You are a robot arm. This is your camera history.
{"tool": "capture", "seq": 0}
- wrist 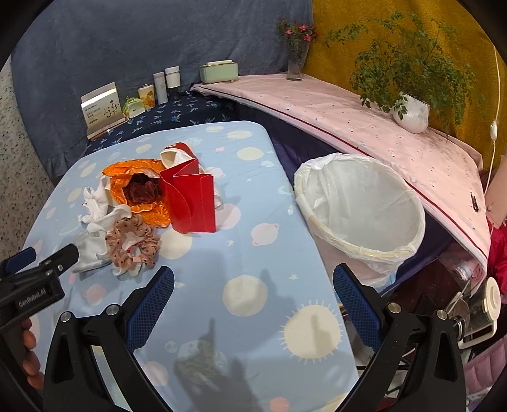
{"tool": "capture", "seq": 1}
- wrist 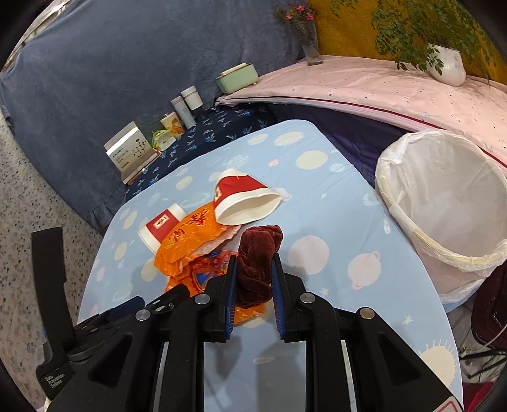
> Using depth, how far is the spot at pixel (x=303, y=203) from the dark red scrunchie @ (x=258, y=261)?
15.7 cm.
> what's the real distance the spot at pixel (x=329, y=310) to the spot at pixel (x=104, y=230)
114.7 cm.
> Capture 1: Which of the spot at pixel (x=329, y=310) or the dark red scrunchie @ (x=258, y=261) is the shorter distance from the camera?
The spot at pixel (x=329, y=310).
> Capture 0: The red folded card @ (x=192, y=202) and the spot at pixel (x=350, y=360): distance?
25.3 cm.
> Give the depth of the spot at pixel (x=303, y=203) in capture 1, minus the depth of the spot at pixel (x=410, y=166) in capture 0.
-7.7 cm.
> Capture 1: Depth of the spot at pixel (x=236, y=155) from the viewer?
42.0 cm.
